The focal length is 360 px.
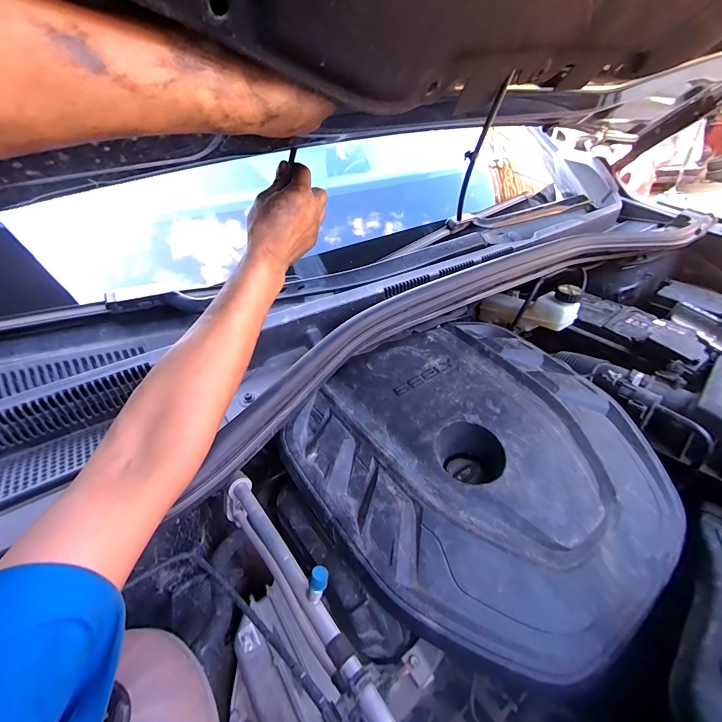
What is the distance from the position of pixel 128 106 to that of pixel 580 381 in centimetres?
68.6

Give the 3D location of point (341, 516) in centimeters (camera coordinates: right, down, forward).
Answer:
(-2.4, 18.7, 43.0)

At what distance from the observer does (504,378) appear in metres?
0.614

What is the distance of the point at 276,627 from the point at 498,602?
28.0cm

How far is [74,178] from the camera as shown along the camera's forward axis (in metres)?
0.306

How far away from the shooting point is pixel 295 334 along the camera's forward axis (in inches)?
18.85

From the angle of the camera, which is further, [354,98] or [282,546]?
[282,546]

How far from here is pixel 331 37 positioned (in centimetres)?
21.4

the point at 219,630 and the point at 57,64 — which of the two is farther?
the point at 219,630

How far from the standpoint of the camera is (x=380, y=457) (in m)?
0.483

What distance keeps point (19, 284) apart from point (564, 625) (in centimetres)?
78.0

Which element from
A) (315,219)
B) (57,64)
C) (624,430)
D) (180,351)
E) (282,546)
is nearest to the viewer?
(57,64)

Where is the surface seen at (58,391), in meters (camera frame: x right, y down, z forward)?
(-0.313, 0.032, 0.368)

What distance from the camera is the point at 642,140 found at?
944 millimetres

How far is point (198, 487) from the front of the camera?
0.303 metres

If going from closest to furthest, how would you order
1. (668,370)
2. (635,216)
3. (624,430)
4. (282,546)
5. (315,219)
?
1. (282,546)
2. (315,219)
3. (624,430)
4. (668,370)
5. (635,216)

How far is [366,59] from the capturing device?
239mm

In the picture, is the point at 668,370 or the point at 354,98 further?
the point at 668,370

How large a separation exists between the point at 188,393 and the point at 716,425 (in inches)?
28.54

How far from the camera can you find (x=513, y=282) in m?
0.666

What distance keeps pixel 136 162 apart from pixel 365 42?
22.2cm

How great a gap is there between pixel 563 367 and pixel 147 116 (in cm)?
67.9

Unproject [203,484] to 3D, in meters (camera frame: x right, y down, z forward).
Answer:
(-0.135, 0.106, 0.305)
